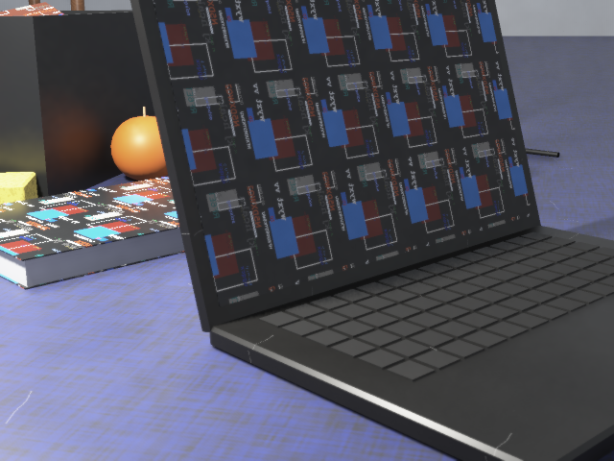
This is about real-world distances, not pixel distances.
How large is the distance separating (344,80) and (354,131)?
3.3cm

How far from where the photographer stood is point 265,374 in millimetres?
443

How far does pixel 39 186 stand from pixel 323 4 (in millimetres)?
377

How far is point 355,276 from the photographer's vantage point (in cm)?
54.7

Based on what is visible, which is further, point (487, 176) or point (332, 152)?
point (487, 176)

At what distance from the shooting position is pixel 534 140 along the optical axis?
1.149 metres

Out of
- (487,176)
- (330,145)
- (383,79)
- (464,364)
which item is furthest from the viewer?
(487,176)

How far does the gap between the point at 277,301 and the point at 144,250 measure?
16.6cm

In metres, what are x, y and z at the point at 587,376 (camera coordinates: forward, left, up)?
(0.408, -0.130, -0.067)

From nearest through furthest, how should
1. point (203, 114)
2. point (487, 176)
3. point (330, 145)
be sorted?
point (203, 114) < point (330, 145) < point (487, 176)

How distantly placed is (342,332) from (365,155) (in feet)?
0.475

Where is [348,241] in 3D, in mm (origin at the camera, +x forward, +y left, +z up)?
(546, -26, -7)

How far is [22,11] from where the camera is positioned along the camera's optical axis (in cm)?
107.3

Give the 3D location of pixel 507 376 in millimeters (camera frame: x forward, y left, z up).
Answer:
(409, -93, -67)

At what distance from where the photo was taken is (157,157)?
0.890 m

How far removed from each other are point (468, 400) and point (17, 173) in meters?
0.546

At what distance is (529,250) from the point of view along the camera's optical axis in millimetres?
607

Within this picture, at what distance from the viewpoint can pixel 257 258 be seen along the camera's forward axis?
49.9cm

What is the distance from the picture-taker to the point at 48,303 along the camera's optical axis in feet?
1.802

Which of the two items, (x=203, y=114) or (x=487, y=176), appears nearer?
(x=203, y=114)

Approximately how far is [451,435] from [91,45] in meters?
0.647

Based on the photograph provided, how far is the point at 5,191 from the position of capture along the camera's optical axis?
2.452ft

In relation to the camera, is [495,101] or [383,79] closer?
[383,79]
